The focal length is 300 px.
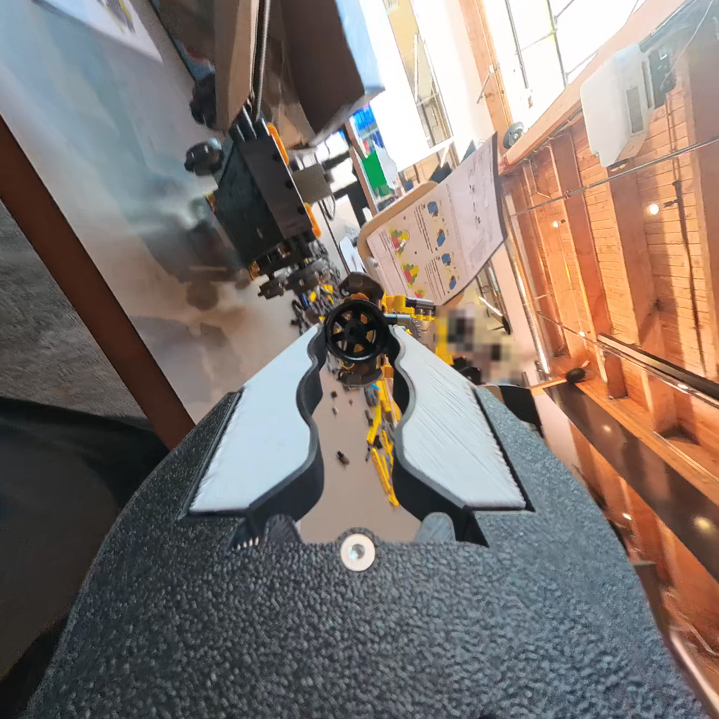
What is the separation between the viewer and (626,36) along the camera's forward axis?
2441 mm

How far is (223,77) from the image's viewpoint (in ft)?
0.515

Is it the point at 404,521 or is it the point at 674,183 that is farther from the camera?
the point at 674,183

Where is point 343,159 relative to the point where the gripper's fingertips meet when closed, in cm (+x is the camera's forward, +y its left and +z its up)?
(177.1, 10.1, 126.0)

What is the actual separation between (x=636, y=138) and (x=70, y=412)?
3.714m

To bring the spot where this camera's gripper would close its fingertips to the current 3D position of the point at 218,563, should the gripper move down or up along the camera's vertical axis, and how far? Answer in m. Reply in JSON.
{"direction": "down", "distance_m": 0.048}

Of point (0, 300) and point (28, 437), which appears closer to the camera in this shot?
point (28, 437)

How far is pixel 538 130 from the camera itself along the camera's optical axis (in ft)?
13.858

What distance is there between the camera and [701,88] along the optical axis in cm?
234.3

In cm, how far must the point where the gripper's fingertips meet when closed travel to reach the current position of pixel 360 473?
30.9

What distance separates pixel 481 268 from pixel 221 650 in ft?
3.107

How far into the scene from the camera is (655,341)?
13.640 feet

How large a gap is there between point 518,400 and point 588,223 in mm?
4603

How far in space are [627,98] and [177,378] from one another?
363.7 centimetres

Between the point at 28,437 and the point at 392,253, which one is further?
the point at 392,253

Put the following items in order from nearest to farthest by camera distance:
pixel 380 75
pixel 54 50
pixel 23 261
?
pixel 54 50, pixel 380 75, pixel 23 261

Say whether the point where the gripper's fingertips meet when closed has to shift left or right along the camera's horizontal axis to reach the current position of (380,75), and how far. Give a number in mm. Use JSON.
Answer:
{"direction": "right", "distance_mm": 26}

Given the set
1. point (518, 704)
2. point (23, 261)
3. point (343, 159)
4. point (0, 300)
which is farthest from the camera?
point (343, 159)

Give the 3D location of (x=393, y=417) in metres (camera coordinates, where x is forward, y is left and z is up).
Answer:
(0.640, -0.071, -0.124)

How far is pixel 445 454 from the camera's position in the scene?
7.4 cm

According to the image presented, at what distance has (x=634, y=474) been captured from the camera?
4.198 m

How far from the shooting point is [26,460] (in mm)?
194

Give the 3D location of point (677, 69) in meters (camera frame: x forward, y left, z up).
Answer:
(2.394, -2.522, 2.305)

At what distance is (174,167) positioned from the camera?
0.855 ft

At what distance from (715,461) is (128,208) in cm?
612.1

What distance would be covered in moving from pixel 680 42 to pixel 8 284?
13.358 feet

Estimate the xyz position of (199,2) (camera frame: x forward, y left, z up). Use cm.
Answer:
(14.6, 7.7, 17.2)
